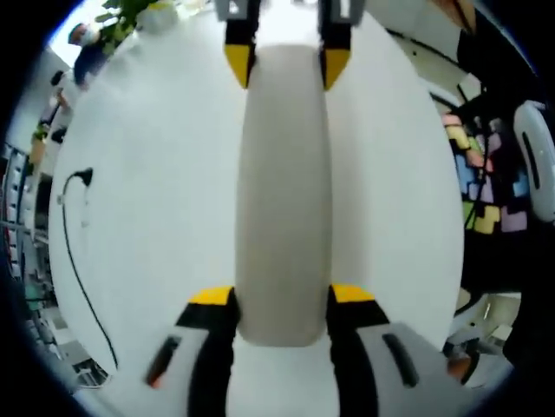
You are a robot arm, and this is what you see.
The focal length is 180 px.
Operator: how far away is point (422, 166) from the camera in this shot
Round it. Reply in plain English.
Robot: From the lens, point (422, 166) is about 15 centimeters away.
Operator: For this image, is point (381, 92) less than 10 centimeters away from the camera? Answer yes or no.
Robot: No.
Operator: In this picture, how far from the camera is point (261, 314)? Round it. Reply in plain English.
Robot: In camera coordinates, point (261, 314) has a depth of 9 centimeters.
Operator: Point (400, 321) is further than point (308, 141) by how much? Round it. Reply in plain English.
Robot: Along the optical axis, point (400, 321) is offset behind point (308, 141) by 3 centimeters.
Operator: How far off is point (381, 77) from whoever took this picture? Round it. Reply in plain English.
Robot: The distance between the camera and point (381, 77) comes out to 17 centimeters.
